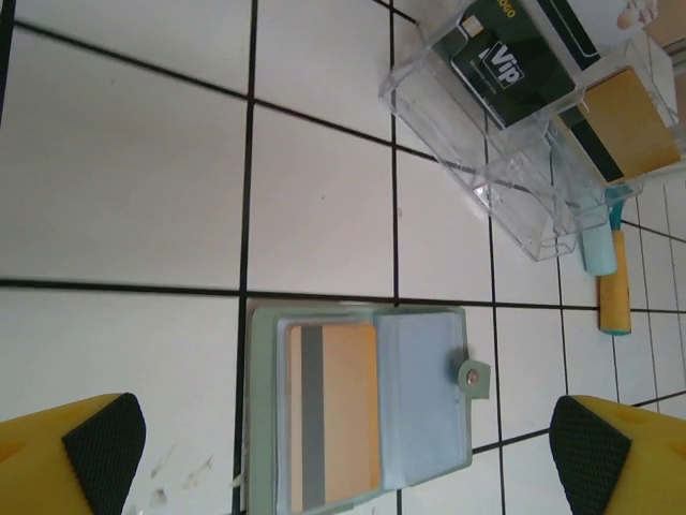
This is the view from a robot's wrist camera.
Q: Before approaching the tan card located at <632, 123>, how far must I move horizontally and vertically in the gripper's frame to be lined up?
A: right by 7.9 in, up by 1.1 in
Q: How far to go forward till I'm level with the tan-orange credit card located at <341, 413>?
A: around 3.6 in
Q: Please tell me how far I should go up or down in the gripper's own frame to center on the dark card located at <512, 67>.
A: up by 2.5 in
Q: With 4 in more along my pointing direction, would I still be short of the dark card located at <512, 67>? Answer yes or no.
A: yes
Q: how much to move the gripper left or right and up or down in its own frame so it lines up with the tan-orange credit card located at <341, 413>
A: left by 0.1 in, down by 3.7 in
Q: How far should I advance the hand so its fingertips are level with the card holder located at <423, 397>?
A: around 4.7 in
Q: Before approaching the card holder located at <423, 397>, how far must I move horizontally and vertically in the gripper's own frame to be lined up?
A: right by 1.8 in, down by 4.4 in
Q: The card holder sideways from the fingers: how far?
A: right by 1.8 in
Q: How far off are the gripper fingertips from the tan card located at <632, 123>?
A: around 12.3 in
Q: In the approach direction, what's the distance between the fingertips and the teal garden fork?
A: around 10.7 in
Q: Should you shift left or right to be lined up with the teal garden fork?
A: right
